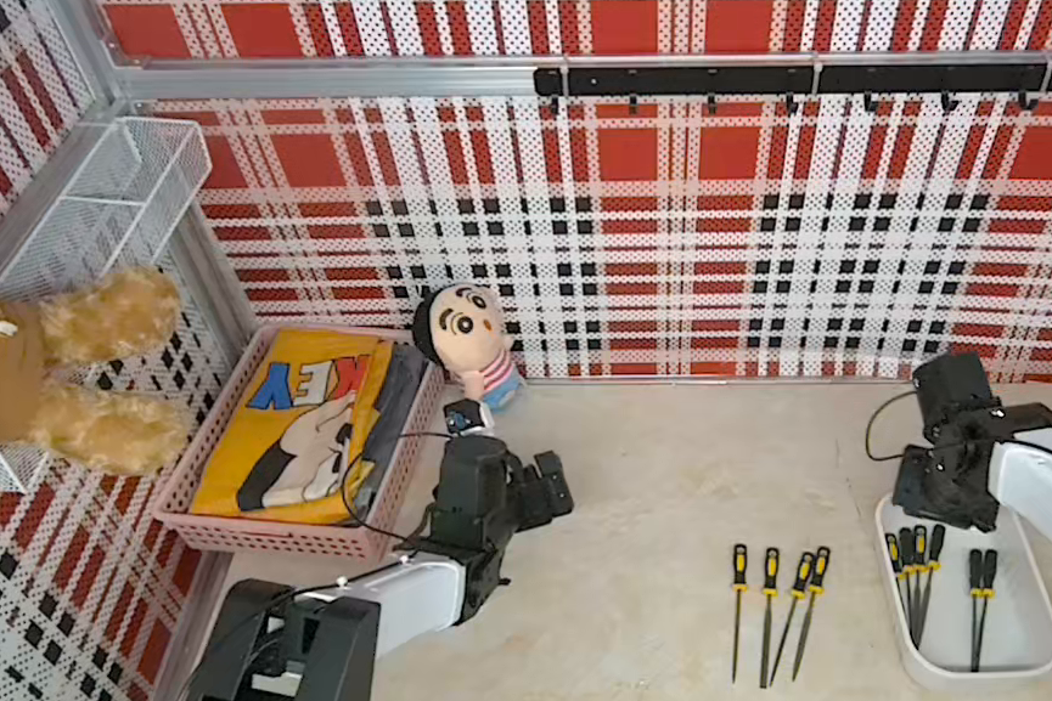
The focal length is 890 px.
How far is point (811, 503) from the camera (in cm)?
112.2
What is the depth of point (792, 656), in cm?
97.7
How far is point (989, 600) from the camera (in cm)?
100.9
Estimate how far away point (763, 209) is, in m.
1.084
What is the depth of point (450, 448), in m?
0.792
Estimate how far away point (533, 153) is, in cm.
101.5
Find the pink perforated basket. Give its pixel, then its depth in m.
(302, 537), 1.021 m
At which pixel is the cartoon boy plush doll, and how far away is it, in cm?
(460, 323), 110.6 cm
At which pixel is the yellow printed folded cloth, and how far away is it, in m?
(297, 440), 1.087 m
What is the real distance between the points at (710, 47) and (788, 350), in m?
0.462
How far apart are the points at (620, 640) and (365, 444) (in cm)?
39.0
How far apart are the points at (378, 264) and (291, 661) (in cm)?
71.1
